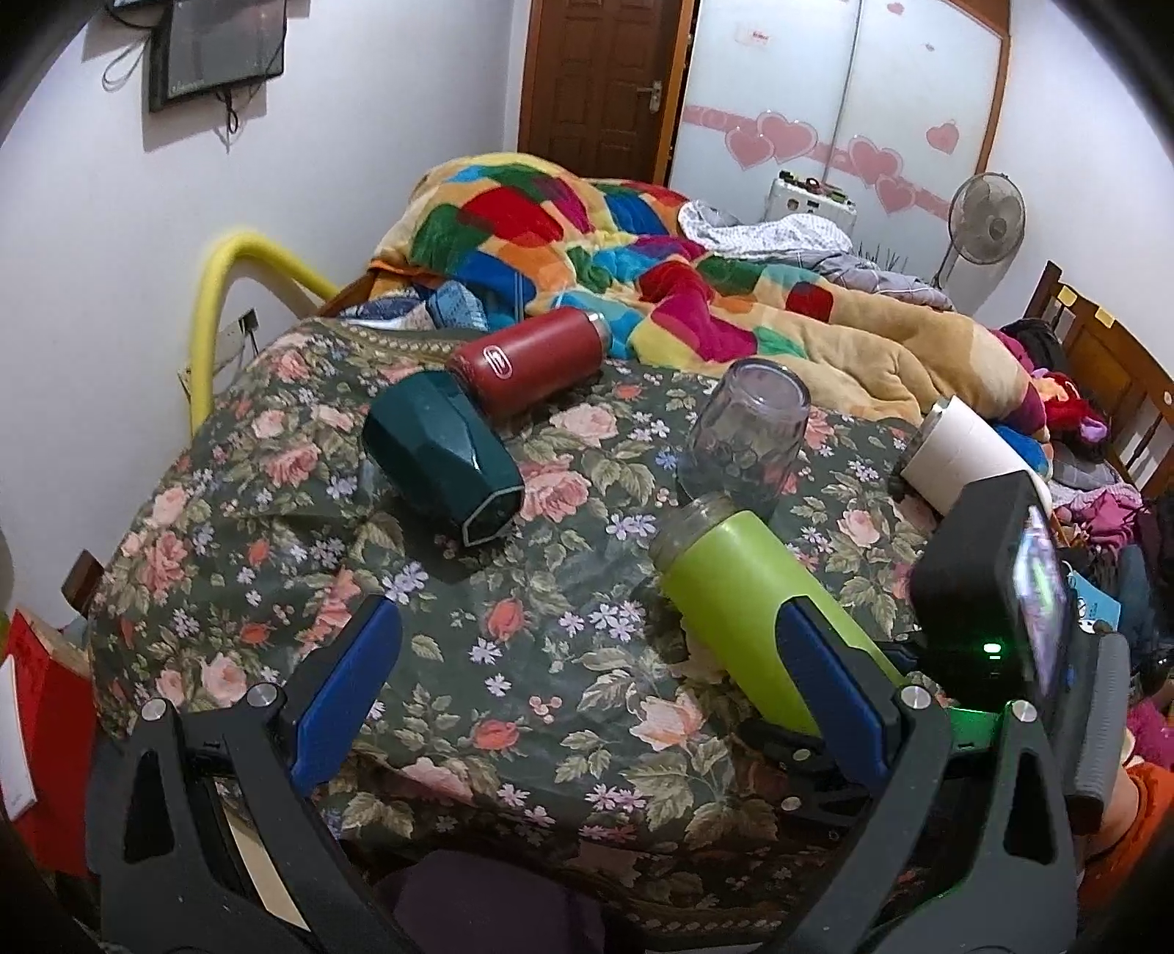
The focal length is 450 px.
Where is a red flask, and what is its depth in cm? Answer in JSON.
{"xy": [529, 360], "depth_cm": 28.9}
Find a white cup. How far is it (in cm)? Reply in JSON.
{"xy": [962, 456], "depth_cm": 24.2}
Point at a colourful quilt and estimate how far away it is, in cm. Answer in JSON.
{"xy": [661, 265], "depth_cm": 66.9}
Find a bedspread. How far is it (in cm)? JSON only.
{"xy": [514, 646], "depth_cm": 21.2}
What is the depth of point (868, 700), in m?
0.066
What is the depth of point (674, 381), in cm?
35.7
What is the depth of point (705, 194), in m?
1.725
